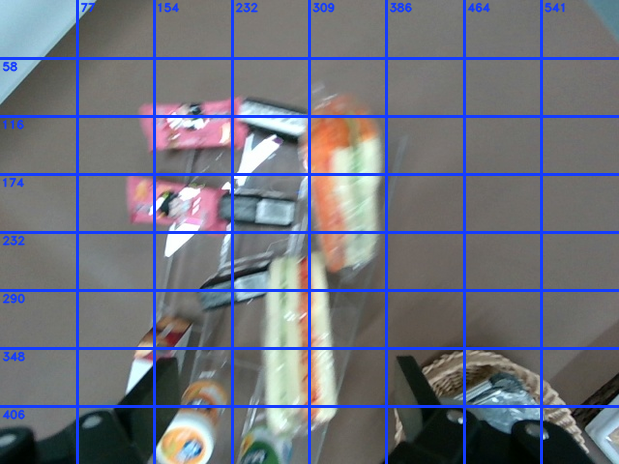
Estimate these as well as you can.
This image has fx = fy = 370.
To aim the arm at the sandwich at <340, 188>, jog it 29 millimeters right and 69 millimeters up.
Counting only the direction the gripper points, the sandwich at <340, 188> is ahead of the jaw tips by 127 millimeters.
